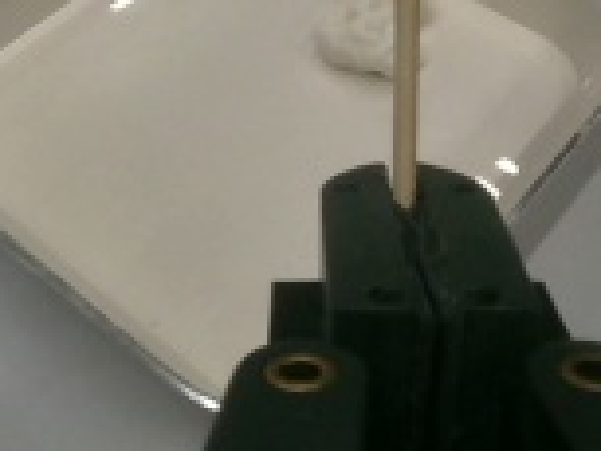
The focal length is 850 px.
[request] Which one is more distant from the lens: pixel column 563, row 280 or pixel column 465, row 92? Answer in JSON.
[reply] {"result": "pixel column 465, row 92"}
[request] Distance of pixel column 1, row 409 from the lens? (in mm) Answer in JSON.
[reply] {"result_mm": 177}
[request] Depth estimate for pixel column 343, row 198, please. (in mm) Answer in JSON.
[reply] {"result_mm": 105}
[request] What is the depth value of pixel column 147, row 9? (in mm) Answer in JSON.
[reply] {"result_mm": 241}
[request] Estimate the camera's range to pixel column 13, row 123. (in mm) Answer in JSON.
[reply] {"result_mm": 218}
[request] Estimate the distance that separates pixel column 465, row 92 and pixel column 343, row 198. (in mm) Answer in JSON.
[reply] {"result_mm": 128}
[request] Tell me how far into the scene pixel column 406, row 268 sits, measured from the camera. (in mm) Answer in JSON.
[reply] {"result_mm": 88}
